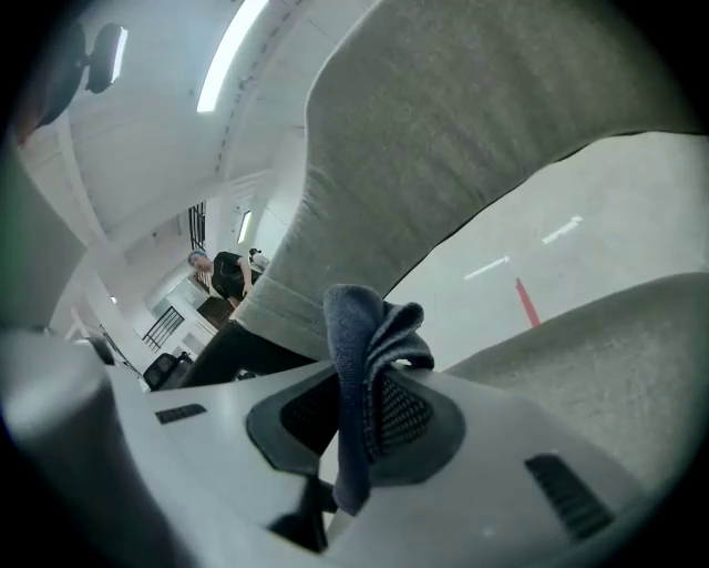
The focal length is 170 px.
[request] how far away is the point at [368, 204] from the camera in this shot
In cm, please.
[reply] About 16.0 centimetres
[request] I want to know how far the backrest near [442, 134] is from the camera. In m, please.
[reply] About 0.115 metres
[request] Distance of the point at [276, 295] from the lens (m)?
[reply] About 0.144 metres
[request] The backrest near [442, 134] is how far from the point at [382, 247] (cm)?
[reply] About 12.7 centimetres
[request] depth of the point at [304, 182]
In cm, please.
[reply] About 16.4 centimetres
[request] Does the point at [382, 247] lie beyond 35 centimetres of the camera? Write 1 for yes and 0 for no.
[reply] 0
